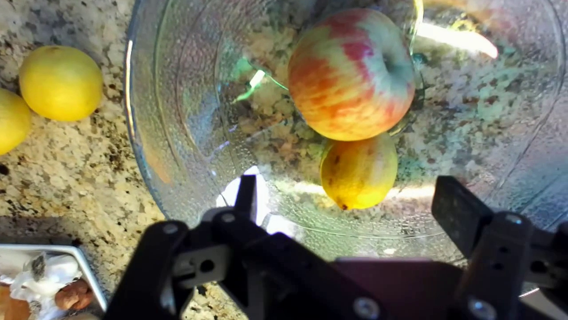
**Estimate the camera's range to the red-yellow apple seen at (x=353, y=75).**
Roughly 17.6cm.

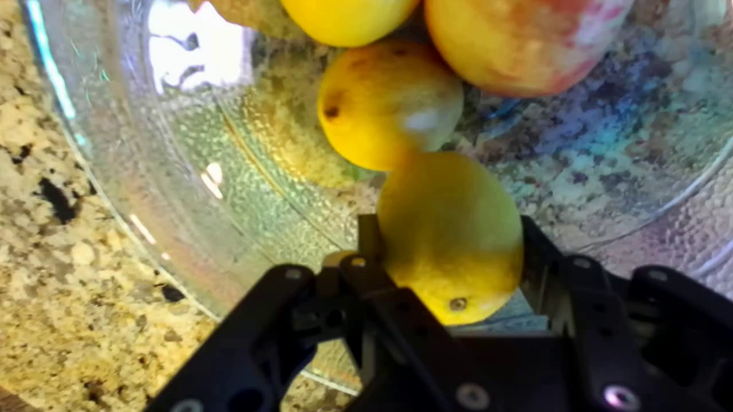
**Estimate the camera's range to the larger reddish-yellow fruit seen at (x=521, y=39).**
Roughly 13.6cm.

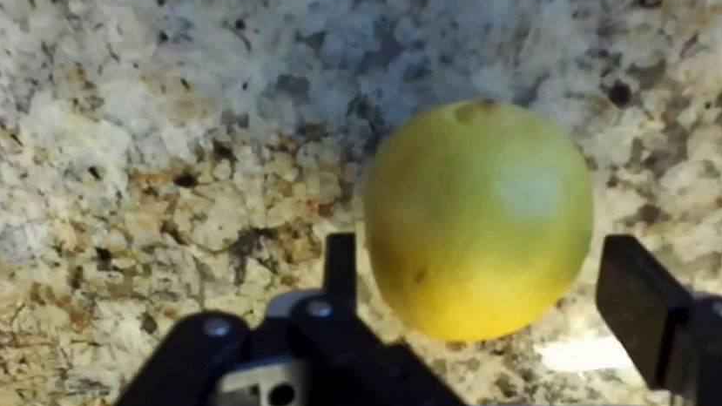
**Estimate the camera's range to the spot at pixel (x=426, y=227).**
Roughly 13.8cm.

